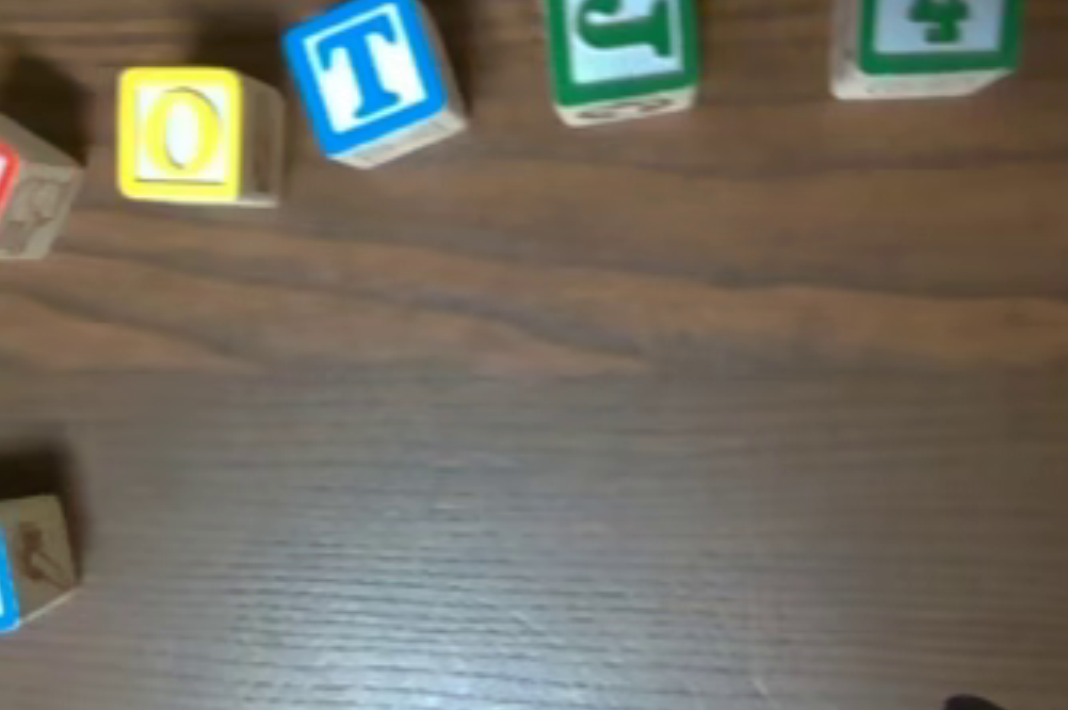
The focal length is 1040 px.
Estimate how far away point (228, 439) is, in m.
0.281
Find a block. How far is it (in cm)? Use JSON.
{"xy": [369, 59], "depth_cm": 22.7}
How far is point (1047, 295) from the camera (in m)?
0.235
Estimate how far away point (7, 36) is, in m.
0.277
